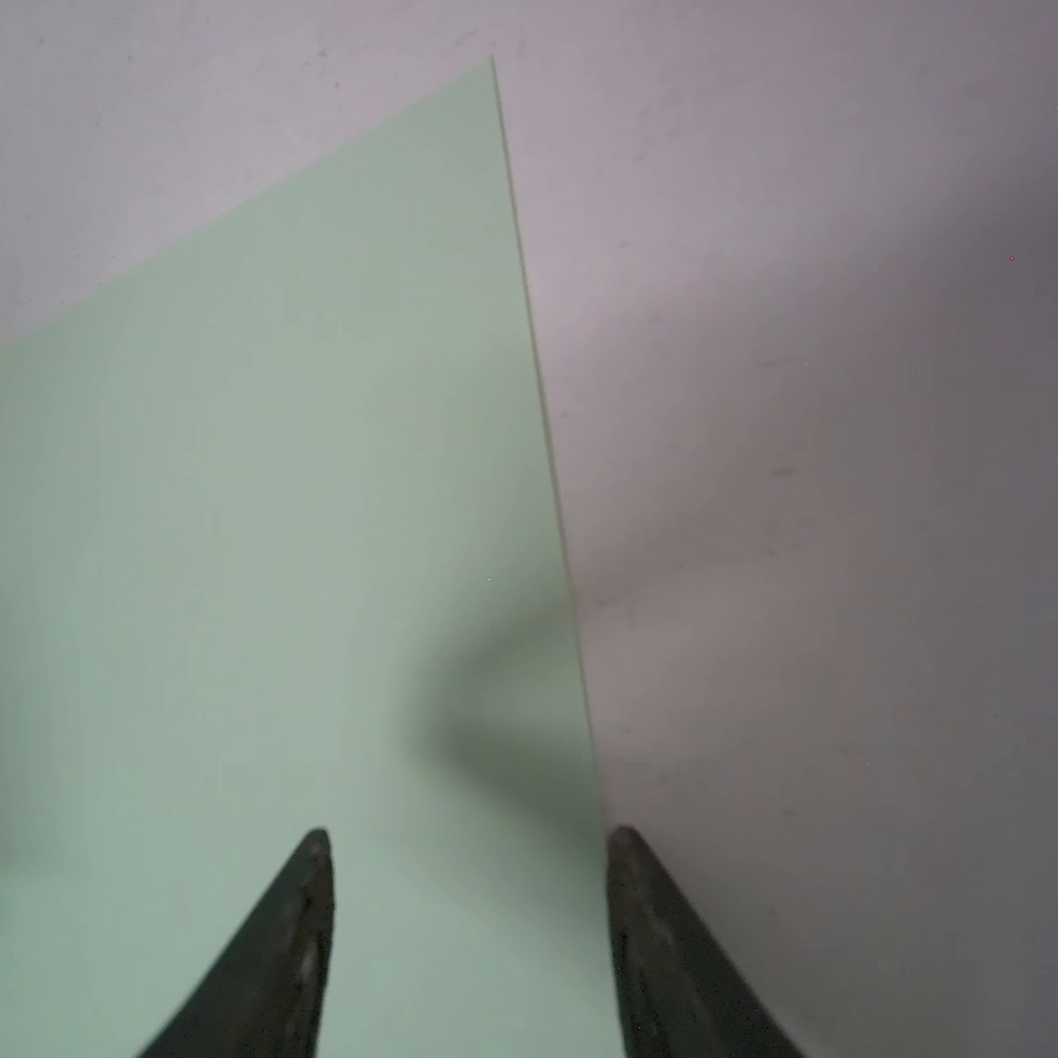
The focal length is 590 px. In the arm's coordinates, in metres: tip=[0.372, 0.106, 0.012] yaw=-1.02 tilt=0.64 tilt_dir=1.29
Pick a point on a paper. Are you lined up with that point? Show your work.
Paper: at (264, 600)
Where the gripper would land if lowered vertically: (495, 828)
Error right in the image ≈ -0.054 m
Error up in the image ≈ 0.034 m
Image right, in the arm's axes = (cos(yaw), sin(yaw)) = (cos(-1.02), sin(-1.02)) = (0.523, -0.852)
Image up, in the arm's axes = (-sin(yaw), cos(yaw)) = (0.852, 0.523)
Move = error right × image right + error up × image up = -0.054 × (0.523, -0.852) + 0.034 × (0.852, 0.523) = (0.001, 0.064) m
New position = tip + move = (0.372, 0.106) + (0.001, 0.064) = (0.373, 0.170) m
Length of the move = √(0.001² + 0.064²) = 0.064 m
Lined up (within 0.02 m)? 0.064 ≥ 0.02, so no
